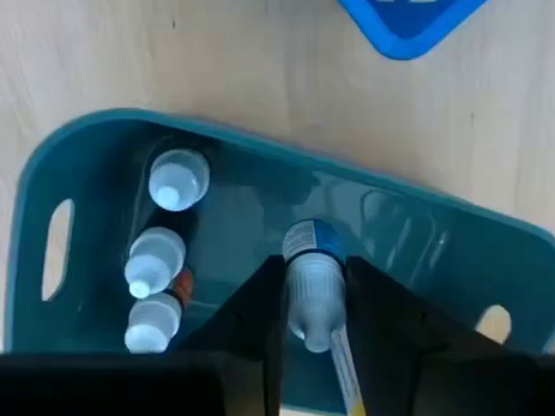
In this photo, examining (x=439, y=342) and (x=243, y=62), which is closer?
(x=439, y=342)

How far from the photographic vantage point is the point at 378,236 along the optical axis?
16.7 cm

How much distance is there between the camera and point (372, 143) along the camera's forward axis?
0.155 metres

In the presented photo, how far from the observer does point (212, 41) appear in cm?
13.8

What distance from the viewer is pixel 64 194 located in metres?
0.108

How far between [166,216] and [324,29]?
90 millimetres

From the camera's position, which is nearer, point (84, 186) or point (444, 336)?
point (444, 336)

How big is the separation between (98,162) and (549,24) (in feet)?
0.544

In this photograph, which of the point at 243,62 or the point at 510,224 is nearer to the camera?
the point at 510,224

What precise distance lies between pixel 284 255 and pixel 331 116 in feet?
0.214

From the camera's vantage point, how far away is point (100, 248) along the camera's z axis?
13.9cm

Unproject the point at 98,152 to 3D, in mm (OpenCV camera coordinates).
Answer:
(-52, -16, 115)

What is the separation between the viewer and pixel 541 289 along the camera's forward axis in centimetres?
12.0

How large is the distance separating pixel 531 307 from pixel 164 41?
153mm

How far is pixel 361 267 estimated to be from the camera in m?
0.096

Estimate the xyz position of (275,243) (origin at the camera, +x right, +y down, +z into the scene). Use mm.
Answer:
(-1, 15, 166)

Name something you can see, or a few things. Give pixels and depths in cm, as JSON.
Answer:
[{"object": "small white-capped bottle", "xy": [313, 282], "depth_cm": 9.3}, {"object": "teal tray", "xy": [79, 150], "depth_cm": 10.1}]

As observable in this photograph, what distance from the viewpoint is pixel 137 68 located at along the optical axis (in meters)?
0.141
